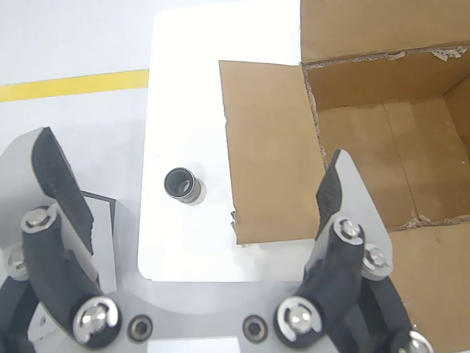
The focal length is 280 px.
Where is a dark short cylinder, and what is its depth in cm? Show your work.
Position in the image: (181, 185)
Endpoints: (171, 197), (193, 175)
Size in the image = √((193 - 171)² + (197 - 175)²) = 31 px
Actual size ≈ 4.9 cm
Depth = focal length · actual size / size in the image = 280 · 4.9 / 31 = 44.3 cm
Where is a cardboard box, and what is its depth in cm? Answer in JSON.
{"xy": [464, 126], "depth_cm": 45.9}
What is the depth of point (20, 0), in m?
1.603
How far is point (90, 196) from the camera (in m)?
0.960
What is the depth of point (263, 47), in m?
0.589
